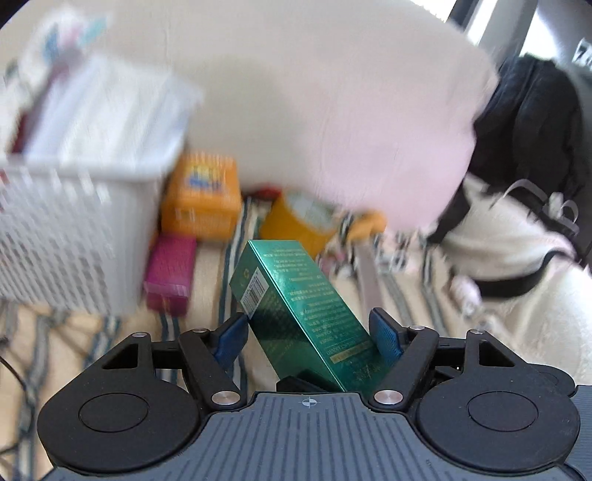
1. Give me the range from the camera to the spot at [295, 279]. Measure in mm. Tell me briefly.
About 137 millimeters.
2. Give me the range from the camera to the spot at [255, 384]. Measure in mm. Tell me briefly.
About 209 millimeters.
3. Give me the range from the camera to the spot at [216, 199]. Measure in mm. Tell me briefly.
About 260 millimeters.
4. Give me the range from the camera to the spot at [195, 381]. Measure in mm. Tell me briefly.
About 66 millimeters.
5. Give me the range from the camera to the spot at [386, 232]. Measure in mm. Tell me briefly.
About 481 millimeters.
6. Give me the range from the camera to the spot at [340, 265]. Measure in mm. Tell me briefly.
About 380 millimeters.
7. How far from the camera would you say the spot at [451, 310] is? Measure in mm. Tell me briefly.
Approximately 376 millimeters.
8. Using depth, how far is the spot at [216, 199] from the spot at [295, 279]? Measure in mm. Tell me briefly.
161 millimeters
